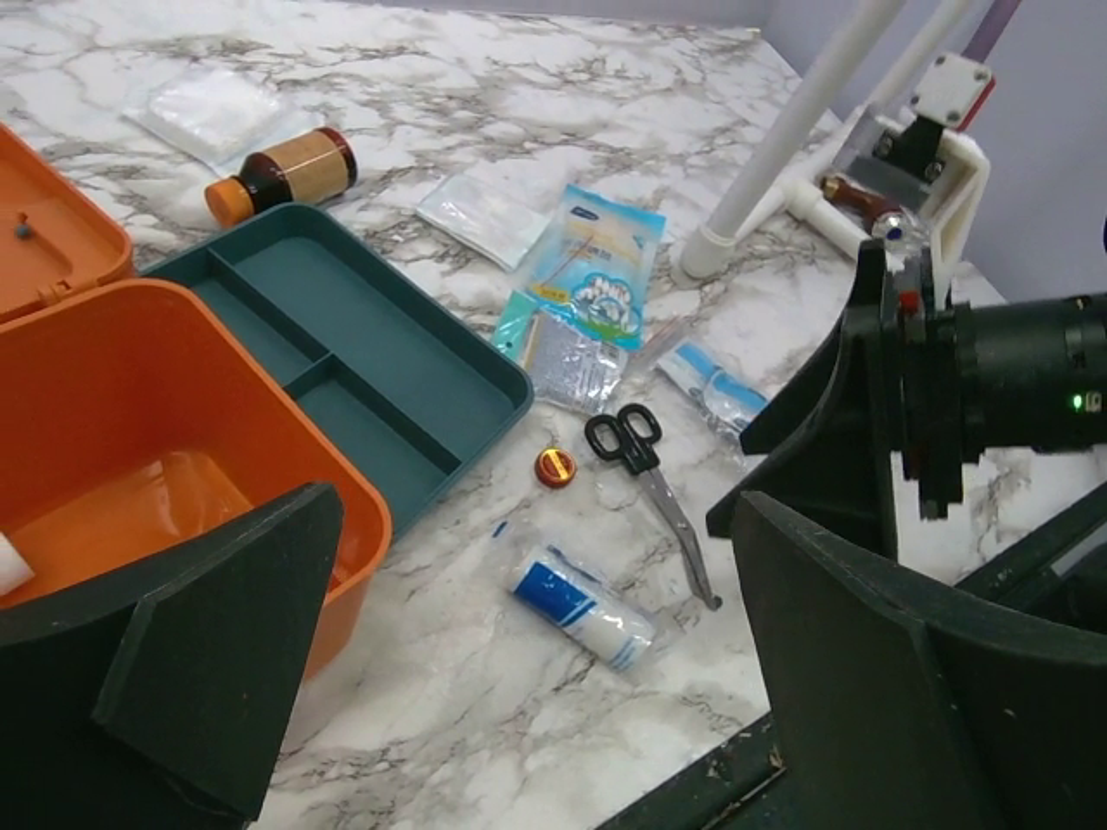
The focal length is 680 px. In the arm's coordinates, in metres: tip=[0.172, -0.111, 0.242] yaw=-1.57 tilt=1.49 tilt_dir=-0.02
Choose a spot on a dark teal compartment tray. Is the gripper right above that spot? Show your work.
Dark teal compartment tray: pixel (409, 393)
Spot straight below the gripper: (398, 722)
Error right in the picture ≈ -0.020 m
Error up in the picture ≈ 0.192 m
Picture right, in the arm's axes = (cos(yaw), sin(yaw)) = (cos(-1.57), sin(-1.57)) = (0.001, -1.000)
Picture up, in the arm's axes = (-sin(yaw), cos(yaw)) = (1.000, 0.001)
Move = error right · picture right + error up · picture up = -0.020 · (0.001, -1.000) + 0.192 · (1.000, 0.001) = (0.192, 0.020) m
New position = tip + move = (0.172, -0.111) + (0.192, 0.020) = (0.364, -0.091) m
Distance to move = √(0.192² + 0.020²) = 0.193 m
Lined up (within 0.02 m)? 0.193 ≥ 0.02, so no
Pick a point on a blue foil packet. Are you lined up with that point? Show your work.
Blue foil packet: pixel (594, 268)
Spot straight below the gripper: (398, 722)
Error right in the picture ≈ 0.103 m
Error up in the picture ≈ 0.332 m
Picture right, in the arm's axes = (cos(yaw), sin(yaw)) = (cos(-1.57), sin(-1.57)) = (0.001, -1.000)
Picture up, in the arm's axes = (-sin(yaw), cos(yaw)) = (1.000, 0.001)
Move = error right · picture right + error up · picture up = 0.103 · (0.001, -1.000) + 0.332 · (1.000, 0.001) = (0.332, -0.103) m
New position = tip + move = (0.172, -0.111) + (0.332, -0.103) = (0.504, -0.214) m
Distance to move = √(0.332² + (-0.103)²) = 0.348 m
Lined up (within 0.02 m)? 0.348 ≥ 0.02, so no
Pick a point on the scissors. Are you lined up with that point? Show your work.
Scissors: pixel (635, 431)
Spot straight below the gripper: (398, 722)
Error right in the picture ≈ 0.133 m
Error up in the picture ≈ 0.192 m
Picture right, in the arm's axes = (cos(yaw), sin(yaw)) = (cos(-1.57), sin(-1.57)) = (0.001, -1.000)
Picture up, in the arm's axes = (-sin(yaw), cos(yaw)) = (1.000, 0.001)
Move = error right · picture right + error up · picture up = 0.133 · (0.001, -1.000) + 0.192 · (1.000, 0.001) = (0.192, -0.133) m
New position = tip + move = (0.172, -0.111) + (0.192, -0.133) = (0.364, -0.244) m
Distance to move = √(0.192² + (-0.133)²) = 0.234 m
Lined up (within 0.02 m)? 0.234 ≥ 0.02, so no
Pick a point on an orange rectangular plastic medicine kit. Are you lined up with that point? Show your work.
Orange rectangular plastic medicine kit: pixel (147, 431)
Spot straight below the gripper: (398, 722)
Error right in the picture ≈ -0.144 m
Error up in the picture ≈ 0.119 m
Picture right, in the arm's axes = (cos(yaw), sin(yaw)) = (cos(-1.57), sin(-1.57)) = (0.001, -1.000)
Picture up, in the arm's axes = (-sin(yaw), cos(yaw)) = (1.000, 0.001)
Move = error right · picture right + error up · picture up = -0.144 · (0.001, -1.000) + 0.119 · (1.000, 0.001) = (0.119, 0.144) m
New position = tip + move = (0.172, -0.111) + (0.119, 0.144) = (0.291, 0.033) m
Distance to move = √(0.119² + 0.144²) = 0.187 m
Lined up (within 0.02 m)? 0.187 ≥ 0.02, so no
